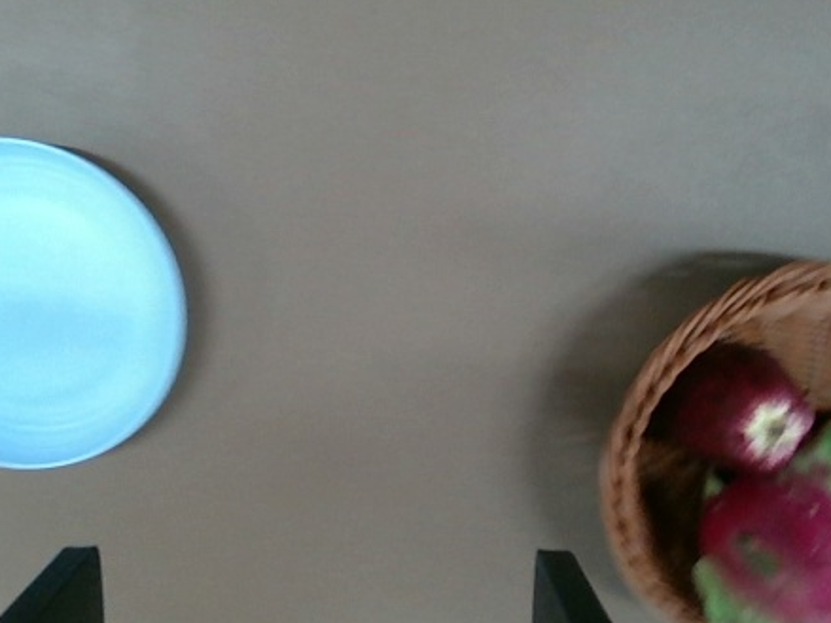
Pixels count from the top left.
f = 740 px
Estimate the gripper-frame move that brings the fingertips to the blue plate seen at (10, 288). 20.6cm left / 5.3cm up / 28.8cm forward
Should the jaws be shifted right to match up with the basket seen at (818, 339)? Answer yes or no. yes
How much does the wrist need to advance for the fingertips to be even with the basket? 29.7cm
